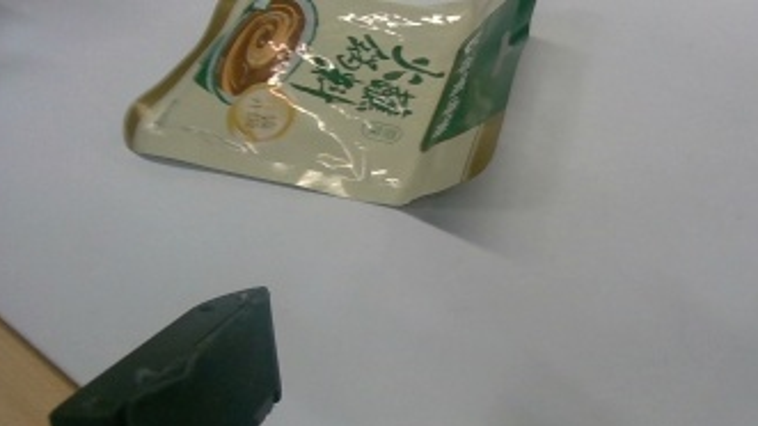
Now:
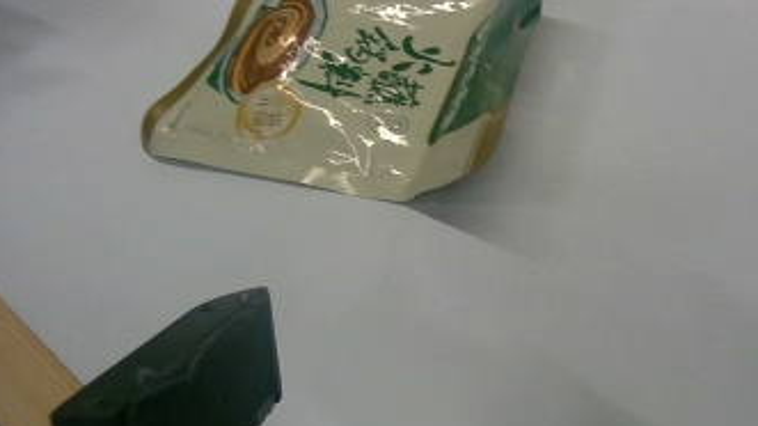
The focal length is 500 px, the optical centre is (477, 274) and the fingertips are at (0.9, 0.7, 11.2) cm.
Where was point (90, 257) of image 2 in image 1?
[75, 255]
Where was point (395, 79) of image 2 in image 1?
[386, 87]
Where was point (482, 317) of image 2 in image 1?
[477, 317]
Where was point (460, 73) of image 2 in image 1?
[449, 84]
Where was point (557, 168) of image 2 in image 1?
[542, 178]
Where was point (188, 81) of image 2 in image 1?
[173, 77]
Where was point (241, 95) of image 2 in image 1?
[232, 95]
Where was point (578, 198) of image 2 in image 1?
[563, 206]
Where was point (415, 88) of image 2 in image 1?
[407, 97]
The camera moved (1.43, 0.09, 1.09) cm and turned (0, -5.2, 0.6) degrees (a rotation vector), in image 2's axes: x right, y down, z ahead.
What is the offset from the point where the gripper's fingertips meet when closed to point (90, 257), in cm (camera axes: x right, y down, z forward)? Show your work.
In image 1: (75, 255)
Lens distortion: small
Without the rotation = (75, 255) rotated by (0, 5.2, -0.6) degrees = (145, 260)
Parallax in x = 145 - 90 = 55 px
Pixels from centre = 145 - 477 = -332 px
Depth = (focal length * move right - pixels from centre * move ahead) / parallax = (500 * 1.43 - (-332) * 1.09) / 55 = (715 - (-361.88)) / 55 = 1076.88 / 55 = 19.6 cm
Right of the camera ~ -15.4 cm
Down from the camera ~ -0.7 cm
From the fingertips = (right, down, depth) - fingertips = (-15.4, -0.7, 19.6) - (0.9, 0.7, 11.2) = (-16.3, -1.4, 8.4) cm
Would closing now pinch that exact spot? no
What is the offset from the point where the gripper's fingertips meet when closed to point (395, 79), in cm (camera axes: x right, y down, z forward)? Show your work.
In image 1: (386, 87)
Lens distortion: small
Without the rotation = (386, 87) rotated by (0, 5.2, -0.6) degrees = (430, 90)
Parallax in x = 430 - 395 = 35 px
Pixels from centre = 430 - 477 = -47 px
Depth = (focal length * move right - pixels from centre * move ahead) / parallax = (500 * 1.43 - (-47) * 1.09) / 35 = (715 - (-51.23)) / 35 = 766.23 / 35 = 21.9 cm
Right of the camera = (x - centre x) * depth / focal length = (395 - 477) * 21.9 / 500 = -3.6 cm
Down from the camera = (y - centre y) * depth / focal length = (79 - 274) * 21.9 / 500 = -8.5 cm
From the fingertips = (right, down, depth) - fingertips = (-3.6, -8.5, 21.9) - (0.9, 0.7, 11.2) = (-4.5, -9.2, 10.7) cm
Would closing now pinch that exact spot? no
